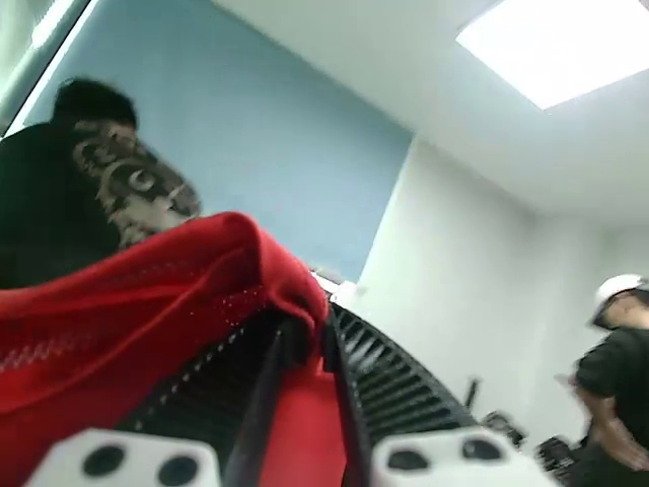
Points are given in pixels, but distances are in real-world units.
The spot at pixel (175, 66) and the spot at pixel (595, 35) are 1.7 meters apart.
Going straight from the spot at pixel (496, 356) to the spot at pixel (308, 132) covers 1.7 meters.
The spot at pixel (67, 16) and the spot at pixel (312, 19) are 1.1 meters apart.
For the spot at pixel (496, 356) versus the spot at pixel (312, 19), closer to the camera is the spot at pixel (312, 19).
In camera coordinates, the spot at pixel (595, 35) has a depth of 1.5 meters.
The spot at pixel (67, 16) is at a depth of 1.9 meters.
